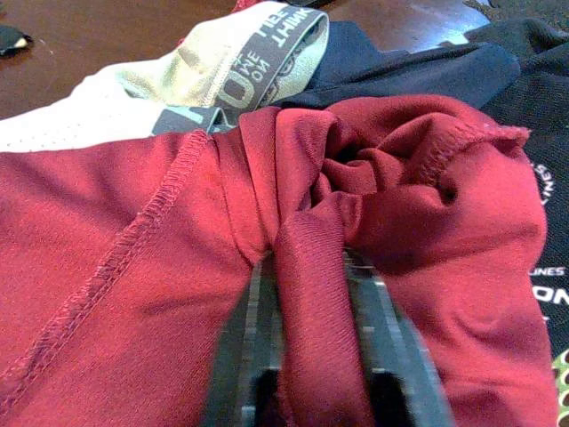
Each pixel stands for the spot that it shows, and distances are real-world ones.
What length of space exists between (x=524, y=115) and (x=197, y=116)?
14.8 cm

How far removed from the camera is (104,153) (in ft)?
0.383

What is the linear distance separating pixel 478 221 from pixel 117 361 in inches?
3.49

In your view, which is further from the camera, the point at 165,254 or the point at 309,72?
the point at 309,72

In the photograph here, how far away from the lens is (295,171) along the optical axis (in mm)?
100

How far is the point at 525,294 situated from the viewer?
0.088m

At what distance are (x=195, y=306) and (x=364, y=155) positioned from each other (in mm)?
65

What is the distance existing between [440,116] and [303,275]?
5.4 centimetres

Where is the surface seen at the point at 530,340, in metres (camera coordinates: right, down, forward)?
(0.060, 0.030, 0.088)

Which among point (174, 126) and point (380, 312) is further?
point (174, 126)

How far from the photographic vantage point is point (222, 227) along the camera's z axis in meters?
0.104

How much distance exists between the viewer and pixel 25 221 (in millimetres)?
97

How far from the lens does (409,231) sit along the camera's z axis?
0.088 meters

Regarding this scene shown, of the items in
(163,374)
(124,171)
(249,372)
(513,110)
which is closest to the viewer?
(249,372)

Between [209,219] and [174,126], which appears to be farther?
[174,126]

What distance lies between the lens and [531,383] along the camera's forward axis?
84 mm

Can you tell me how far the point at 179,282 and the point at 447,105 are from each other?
0.086 metres

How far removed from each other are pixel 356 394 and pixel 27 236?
9.1cm

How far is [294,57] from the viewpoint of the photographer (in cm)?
18.9

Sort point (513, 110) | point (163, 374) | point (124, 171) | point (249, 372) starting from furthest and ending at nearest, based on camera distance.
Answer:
point (513, 110) → point (124, 171) → point (163, 374) → point (249, 372)

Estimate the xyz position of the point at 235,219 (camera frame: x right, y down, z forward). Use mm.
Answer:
(-14, 1, 104)

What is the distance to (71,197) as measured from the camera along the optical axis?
104 millimetres

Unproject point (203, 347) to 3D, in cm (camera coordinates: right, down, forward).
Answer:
(-1.9, 3.1, 8.5)
